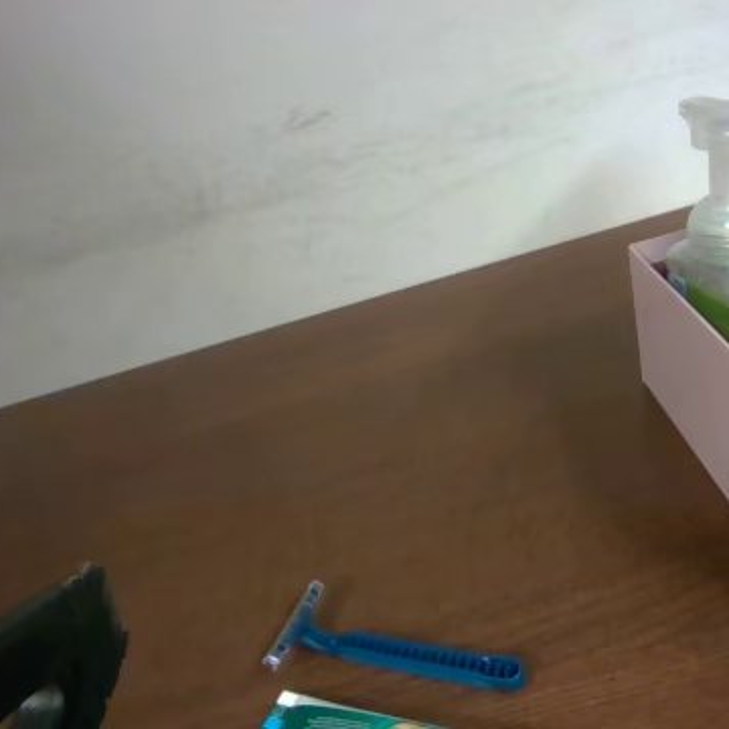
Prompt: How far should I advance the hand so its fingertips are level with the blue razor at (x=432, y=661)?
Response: 12.5 centimeters

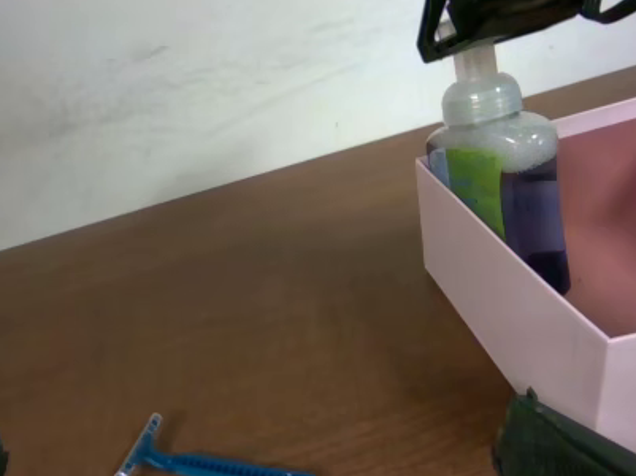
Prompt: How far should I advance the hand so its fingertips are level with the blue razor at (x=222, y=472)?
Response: 13.0 centimeters

